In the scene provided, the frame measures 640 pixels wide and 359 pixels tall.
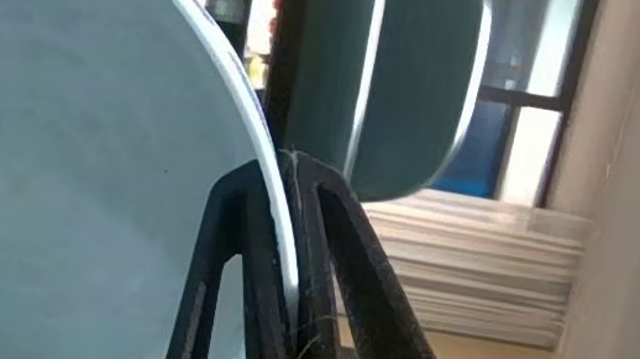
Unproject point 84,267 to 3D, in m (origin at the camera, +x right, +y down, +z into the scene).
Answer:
(-0.048, 0.018, 0.156)

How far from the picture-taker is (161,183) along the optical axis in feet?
0.479

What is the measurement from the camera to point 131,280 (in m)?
0.156

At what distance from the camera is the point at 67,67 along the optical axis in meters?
0.140

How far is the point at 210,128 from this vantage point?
13.8 centimetres

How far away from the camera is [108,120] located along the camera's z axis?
0.469ft

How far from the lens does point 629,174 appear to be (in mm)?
673

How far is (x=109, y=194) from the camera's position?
0.149 metres

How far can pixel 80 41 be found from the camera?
0.137 m

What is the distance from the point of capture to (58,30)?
0.136 meters
